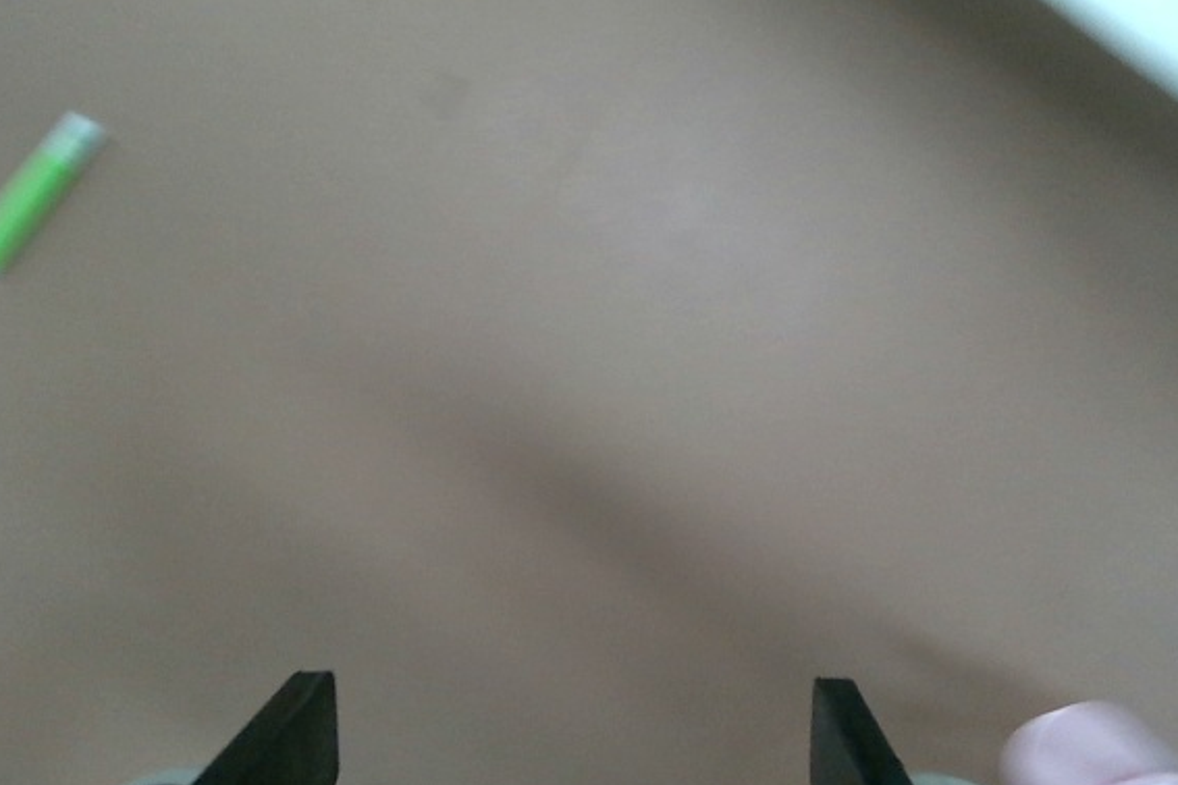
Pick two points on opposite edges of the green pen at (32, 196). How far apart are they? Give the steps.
Physical size ~ 3.6 cm
Edge pixels: (11, 177), (52, 213)
Size in pixels = sqrt((52 - 11)**2 + (213 - 177)**2) = 55 px
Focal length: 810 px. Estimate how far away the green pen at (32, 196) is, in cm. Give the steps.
Depth = focal length * physical size / size in pixels = 810 * 3.6 / 55 = 53.0 cm
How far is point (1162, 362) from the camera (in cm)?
53.5
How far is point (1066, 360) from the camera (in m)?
0.538
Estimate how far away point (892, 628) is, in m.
0.558
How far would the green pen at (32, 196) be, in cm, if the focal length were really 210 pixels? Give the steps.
Depth = focal length * physical size / size in pixels = 210 * 3.6 / 55 = 13.7 cm
